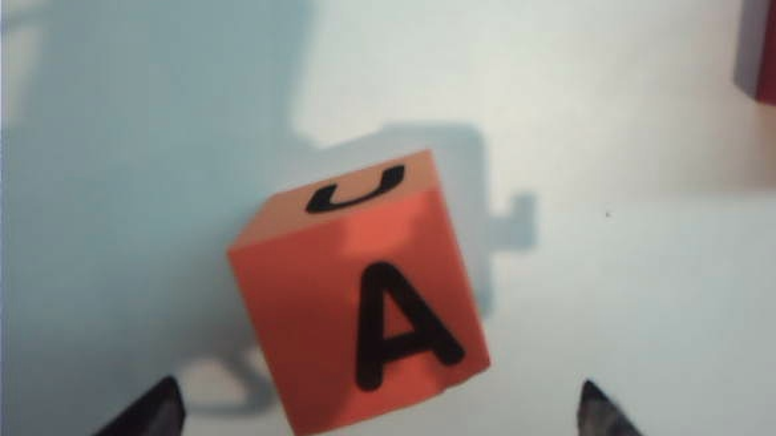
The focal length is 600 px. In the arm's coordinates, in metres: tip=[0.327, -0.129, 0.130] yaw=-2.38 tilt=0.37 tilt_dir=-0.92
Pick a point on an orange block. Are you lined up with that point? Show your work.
Orange block: at (356, 291)
Spot straight below the gripper: (388, 290)
Gap right in the image ~ -0.008 m
Gap up in the image ~ -0.001 m
Image right, in the arm's axes = (cos(yaw), sin(yaw)) = (cos(-2.38), sin(-2.38)) = (-0.724, -0.690)
Image up, in the arm's axes = (-sin(yaw), cos(yaw)) = (0.690, -0.724)
Move = gap right * image right + gap up * image up = -0.008 * (-0.724, -0.690) + (-0.001) * (0.690, -0.724) = (0.005, 0.006) m
New position = tip + move = (0.327, -0.129) + (0.005, 0.006) = (0.332, -0.123) m
Length of the move = sqrt(0.005**2 + 0.006**2) = 0.008 m
Lined up (within 0.02 m)? 0.008 < 0.02, so yes
